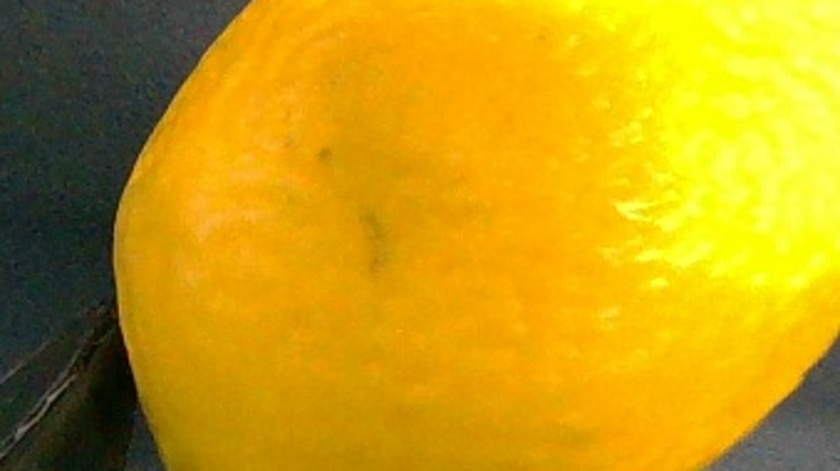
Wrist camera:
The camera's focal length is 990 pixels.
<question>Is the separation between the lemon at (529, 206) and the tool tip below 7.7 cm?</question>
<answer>Yes</answer>
